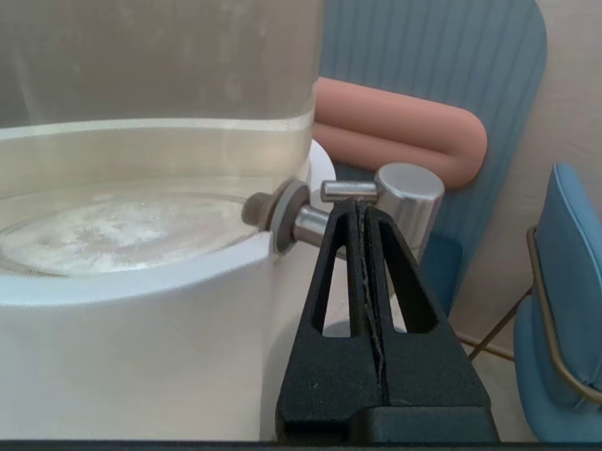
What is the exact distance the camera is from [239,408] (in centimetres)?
19.9

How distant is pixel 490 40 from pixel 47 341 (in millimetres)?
1057

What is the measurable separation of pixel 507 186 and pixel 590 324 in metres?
0.574

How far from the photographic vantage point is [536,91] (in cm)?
94.9

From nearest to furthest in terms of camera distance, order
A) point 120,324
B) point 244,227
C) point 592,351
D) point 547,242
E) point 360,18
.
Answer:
1. point 120,324
2. point 244,227
3. point 592,351
4. point 547,242
5. point 360,18

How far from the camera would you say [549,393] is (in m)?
0.789

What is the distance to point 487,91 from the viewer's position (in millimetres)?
987

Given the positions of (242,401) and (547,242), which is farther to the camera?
(547,242)

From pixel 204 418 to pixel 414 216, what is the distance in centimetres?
13.3

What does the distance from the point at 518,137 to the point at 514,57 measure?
0.196 meters

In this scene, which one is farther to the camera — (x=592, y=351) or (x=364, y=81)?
(x=364, y=81)

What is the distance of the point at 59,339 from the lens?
14.1 centimetres

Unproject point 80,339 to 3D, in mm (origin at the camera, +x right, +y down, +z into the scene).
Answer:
(-75, 39, 143)

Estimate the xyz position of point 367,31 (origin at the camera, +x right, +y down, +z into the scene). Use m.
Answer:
(0.168, -0.486, 1.021)

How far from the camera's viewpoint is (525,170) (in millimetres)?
1056

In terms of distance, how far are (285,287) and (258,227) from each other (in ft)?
0.119

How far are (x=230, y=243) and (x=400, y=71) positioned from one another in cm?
99.8

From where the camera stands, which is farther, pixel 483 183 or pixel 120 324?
pixel 483 183

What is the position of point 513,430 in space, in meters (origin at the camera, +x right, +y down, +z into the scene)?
(0.632, 0.610, 1.170)

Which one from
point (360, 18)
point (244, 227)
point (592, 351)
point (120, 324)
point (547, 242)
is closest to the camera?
point (120, 324)

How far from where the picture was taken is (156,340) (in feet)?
0.501

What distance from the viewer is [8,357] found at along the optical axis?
14.6cm

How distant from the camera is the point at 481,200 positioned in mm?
1128
